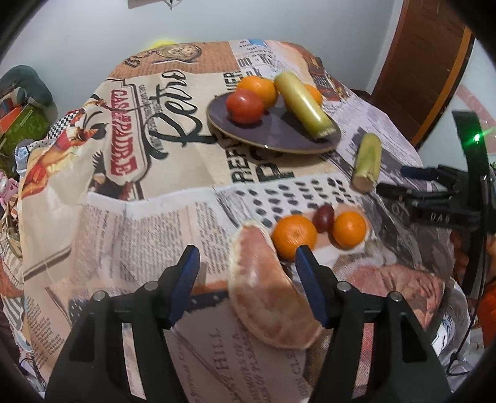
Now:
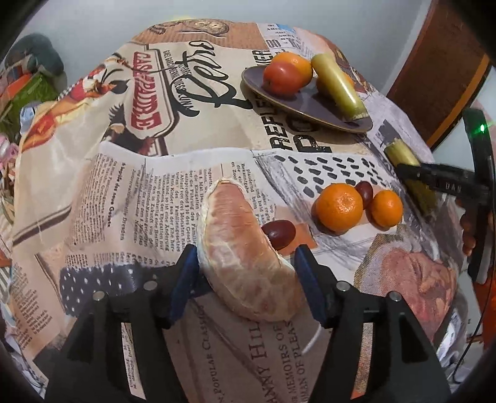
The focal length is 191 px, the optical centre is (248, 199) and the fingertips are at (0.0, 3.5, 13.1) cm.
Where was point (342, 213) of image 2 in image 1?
[292, 245]
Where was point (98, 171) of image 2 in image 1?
[88, 221]
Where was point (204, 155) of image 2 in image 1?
[172, 198]
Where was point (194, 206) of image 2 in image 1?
[166, 244]
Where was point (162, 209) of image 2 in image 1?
[142, 249]
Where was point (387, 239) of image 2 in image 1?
[351, 258]
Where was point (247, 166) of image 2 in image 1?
[209, 204]
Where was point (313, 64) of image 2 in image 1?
[276, 84]
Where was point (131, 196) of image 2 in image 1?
[115, 241]
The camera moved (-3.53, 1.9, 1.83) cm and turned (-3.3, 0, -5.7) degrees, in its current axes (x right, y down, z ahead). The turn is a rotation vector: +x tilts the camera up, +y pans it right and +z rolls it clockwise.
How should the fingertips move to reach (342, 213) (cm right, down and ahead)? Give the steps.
In image 1: (292, 245)
Lens distortion: too large to triangulate
Depth by eye ≈ 12.1 cm
Right of the camera ≈ 6.5 cm
Down from the camera ≈ 1.0 cm
From the fingertips = (right, down, depth) − fingertips = (6.5, 1.0, 12.1) − (0.0, 3.5, 13.1) = (6.5, -2.5, -1.0) cm
Between the fingers? no
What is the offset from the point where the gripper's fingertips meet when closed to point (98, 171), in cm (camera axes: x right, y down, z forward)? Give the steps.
In image 1: (88, 221)
Lens distortion: too large to triangulate
Depth by eye ≈ 11.5 cm
Right of the camera ≈ -11.8 cm
Down from the camera ≈ -2.2 cm
From the fingertips = (right, down, depth) − fingertips = (-11.8, -2.2, 11.5) − (0.0, 3.5, 13.1) = (-11.8, -5.7, -1.6) cm
Between the fingers? no
